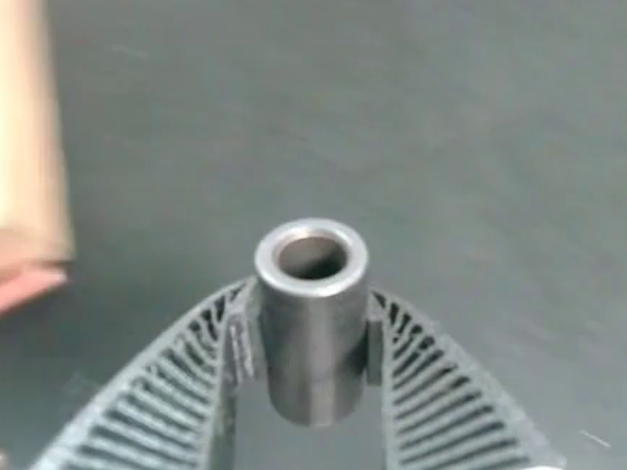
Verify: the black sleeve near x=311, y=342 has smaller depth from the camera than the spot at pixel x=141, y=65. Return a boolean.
True
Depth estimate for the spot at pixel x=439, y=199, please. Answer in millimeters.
229
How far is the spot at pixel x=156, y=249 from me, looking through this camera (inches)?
9.5
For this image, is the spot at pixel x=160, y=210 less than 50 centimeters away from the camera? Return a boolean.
True
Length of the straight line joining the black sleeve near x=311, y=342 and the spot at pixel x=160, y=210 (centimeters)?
14.5
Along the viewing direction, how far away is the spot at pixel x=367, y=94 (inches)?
9.7
